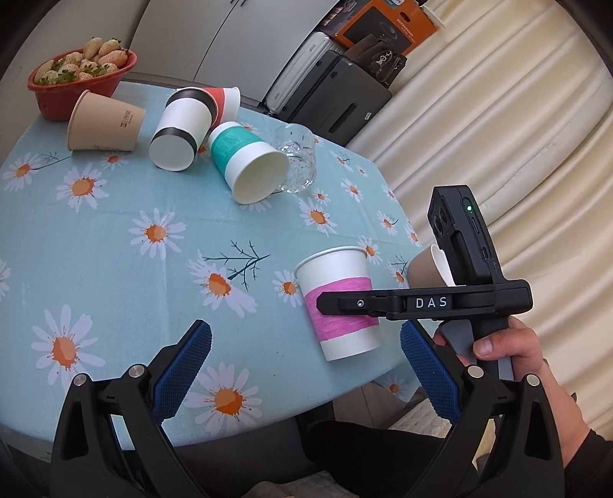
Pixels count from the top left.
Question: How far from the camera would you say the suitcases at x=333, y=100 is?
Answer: approximately 1007 mm

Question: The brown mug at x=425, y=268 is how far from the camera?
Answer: approximately 356 mm

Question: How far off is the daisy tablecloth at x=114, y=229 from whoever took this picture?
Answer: approximately 156 mm

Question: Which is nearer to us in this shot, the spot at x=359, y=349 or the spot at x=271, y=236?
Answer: the spot at x=359, y=349

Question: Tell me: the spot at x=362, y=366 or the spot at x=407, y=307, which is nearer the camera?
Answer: the spot at x=407, y=307

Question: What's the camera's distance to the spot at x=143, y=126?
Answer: approximately 226 mm

